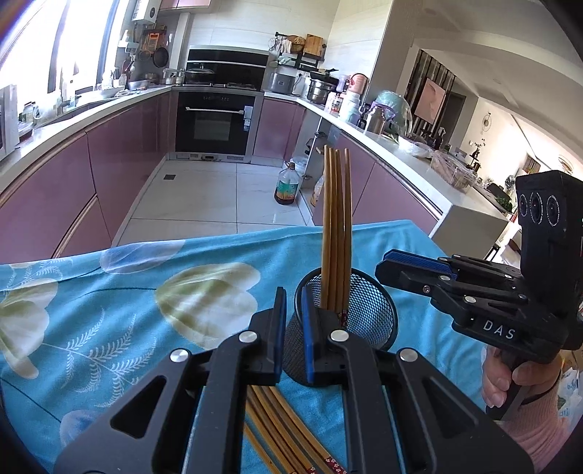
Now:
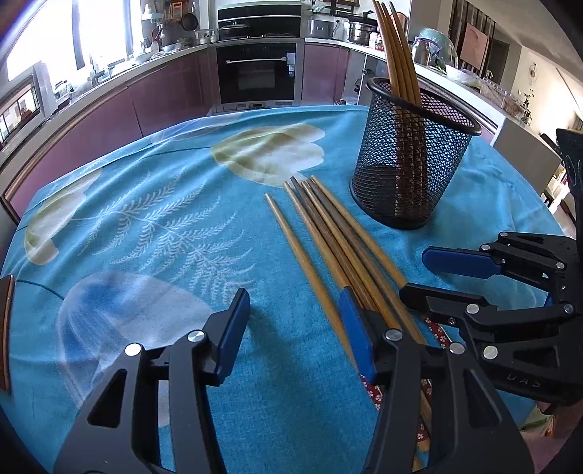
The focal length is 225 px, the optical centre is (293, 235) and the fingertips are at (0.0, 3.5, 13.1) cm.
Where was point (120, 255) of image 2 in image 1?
[101, 400]
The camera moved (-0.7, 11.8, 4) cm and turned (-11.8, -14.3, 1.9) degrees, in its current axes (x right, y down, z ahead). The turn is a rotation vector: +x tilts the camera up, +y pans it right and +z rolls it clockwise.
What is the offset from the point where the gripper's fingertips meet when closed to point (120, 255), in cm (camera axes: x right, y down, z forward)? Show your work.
Match in image 1: (101, 400)
Lens distortion: too large to triangulate
Depth ≈ 13.7 cm
Right of the camera ≈ -13.5 cm
Down from the camera ≈ 1.5 cm
From the fingertips = (right, down, depth) - fingertips = (-13.5, 1.5, 13.7) - (0.0, 3.5, 13.1) = (-13.5, -2.0, 0.6) cm
Is that point where the fingertips would close? no
